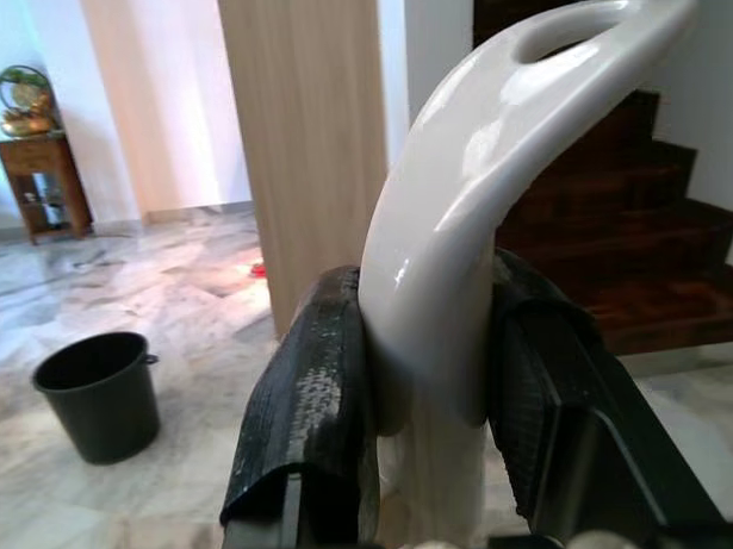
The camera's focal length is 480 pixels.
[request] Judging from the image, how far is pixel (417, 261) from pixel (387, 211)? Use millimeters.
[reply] 10
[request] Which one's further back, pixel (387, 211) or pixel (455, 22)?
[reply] pixel (455, 22)
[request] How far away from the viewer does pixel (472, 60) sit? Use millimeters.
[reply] 66
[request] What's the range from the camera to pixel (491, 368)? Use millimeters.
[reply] 77
